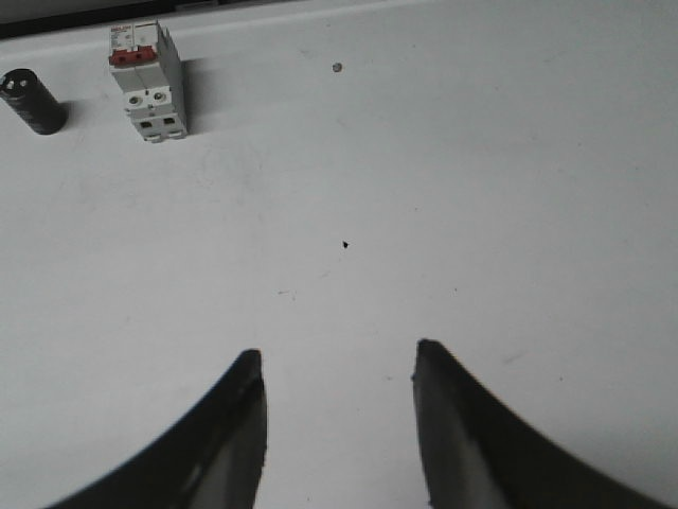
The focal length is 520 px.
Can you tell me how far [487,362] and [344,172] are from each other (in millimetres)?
174

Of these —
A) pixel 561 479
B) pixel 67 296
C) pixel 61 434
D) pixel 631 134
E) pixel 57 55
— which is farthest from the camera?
pixel 57 55

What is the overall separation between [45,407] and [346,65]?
0.34 meters

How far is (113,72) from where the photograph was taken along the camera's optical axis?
370 mm

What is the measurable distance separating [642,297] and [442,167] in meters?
0.17

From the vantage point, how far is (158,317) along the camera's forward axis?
362 mm

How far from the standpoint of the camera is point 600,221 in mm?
381

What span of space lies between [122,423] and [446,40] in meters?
0.39

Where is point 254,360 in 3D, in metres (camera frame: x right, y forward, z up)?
(-0.016, 0.106, -0.024)

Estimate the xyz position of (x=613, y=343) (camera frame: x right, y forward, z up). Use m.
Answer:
(0.181, 0.343, -0.066)

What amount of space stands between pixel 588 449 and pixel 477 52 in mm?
319

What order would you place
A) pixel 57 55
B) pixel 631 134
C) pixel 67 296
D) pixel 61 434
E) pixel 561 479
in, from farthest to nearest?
pixel 57 55, pixel 631 134, pixel 67 296, pixel 61 434, pixel 561 479

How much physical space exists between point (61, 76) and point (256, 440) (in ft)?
1.49

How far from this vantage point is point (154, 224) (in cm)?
39.2

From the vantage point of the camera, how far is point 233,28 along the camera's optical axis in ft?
1.55

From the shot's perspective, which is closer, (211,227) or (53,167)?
(211,227)

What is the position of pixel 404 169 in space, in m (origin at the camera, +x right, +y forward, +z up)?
(0.053, 0.406, 0.057)

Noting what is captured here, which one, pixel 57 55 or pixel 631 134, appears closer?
pixel 631 134

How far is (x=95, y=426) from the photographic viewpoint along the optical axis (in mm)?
333

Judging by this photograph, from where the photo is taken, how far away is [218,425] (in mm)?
81

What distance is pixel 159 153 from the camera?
16.50 inches

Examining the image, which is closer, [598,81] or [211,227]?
[211,227]

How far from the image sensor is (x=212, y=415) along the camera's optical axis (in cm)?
8.4
